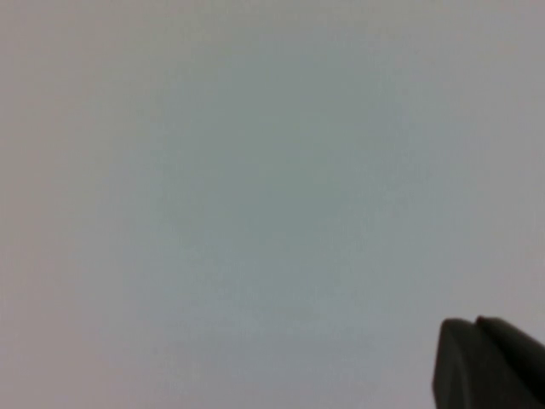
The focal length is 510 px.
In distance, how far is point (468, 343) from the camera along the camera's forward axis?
0.10m

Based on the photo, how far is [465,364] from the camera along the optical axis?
0.10 m

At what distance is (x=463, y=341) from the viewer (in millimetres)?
102

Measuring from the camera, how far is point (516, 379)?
0.09 metres

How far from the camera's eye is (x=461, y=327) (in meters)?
0.11

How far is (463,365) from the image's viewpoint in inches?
3.80

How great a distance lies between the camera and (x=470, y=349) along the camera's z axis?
0.322ft
